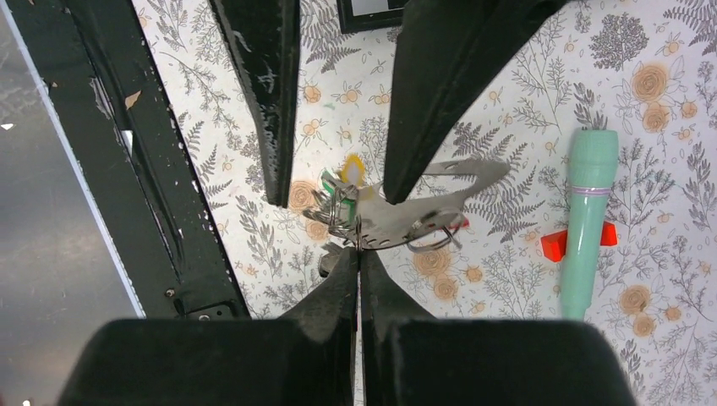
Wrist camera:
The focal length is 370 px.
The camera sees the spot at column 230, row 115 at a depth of 408 mm.
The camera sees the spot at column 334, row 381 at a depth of 55 mm.
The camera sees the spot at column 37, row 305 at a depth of 447 mm.
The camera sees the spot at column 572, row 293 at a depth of 421 mm.
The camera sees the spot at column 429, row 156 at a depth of 121 mm.
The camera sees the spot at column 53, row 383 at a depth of 468 mm.
